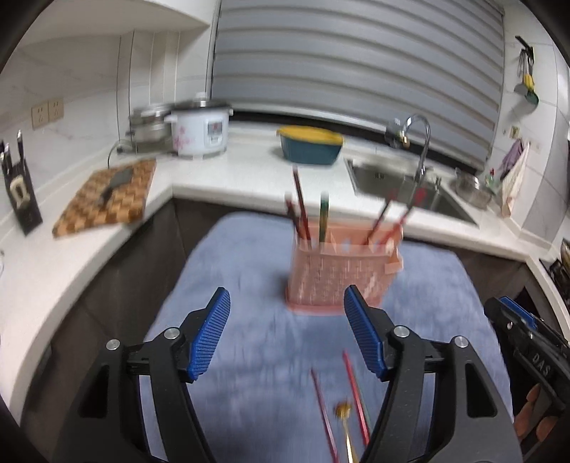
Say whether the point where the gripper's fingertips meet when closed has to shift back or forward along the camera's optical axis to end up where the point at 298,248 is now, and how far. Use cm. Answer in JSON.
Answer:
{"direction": "forward", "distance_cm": 16.0}

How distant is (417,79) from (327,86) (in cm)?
49.3

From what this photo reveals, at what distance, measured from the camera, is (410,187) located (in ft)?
3.185

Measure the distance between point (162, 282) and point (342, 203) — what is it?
62.5cm

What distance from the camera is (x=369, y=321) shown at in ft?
0.263

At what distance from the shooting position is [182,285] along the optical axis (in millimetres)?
382

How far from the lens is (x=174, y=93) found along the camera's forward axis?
92.7 cm

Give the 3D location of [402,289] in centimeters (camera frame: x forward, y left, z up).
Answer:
(41.3, -25.1, -12.5)

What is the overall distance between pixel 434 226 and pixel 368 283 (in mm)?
423

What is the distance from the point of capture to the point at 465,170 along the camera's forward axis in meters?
0.998

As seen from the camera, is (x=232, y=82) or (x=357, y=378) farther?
(x=232, y=82)

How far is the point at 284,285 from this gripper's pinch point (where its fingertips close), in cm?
28.4

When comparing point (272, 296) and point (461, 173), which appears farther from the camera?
point (461, 173)

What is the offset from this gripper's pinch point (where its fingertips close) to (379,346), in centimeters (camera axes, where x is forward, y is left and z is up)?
(-6.4, -3.5, -0.7)

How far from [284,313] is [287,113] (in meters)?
0.982

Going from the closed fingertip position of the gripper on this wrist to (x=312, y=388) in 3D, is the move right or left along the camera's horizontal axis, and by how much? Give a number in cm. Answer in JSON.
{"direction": "right", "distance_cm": 3.7}

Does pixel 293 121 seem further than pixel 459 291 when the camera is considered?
Yes

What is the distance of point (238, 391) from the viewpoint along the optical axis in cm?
23.3

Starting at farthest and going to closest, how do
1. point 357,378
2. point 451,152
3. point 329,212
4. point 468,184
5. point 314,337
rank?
point 451,152, point 468,184, point 329,212, point 314,337, point 357,378

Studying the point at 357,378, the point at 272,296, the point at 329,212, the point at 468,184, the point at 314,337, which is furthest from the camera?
the point at 468,184

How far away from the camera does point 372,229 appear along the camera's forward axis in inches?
13.35

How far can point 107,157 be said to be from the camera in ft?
2.514

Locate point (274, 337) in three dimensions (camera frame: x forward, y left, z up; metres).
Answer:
(0.314, 0.017, -0.165)

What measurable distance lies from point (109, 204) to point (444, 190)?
1.372m

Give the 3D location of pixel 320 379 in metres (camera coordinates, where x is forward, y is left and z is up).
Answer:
(0.259, -0.049, -0.211)

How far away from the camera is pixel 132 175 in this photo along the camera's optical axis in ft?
1.868

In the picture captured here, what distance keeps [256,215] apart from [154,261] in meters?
0.350
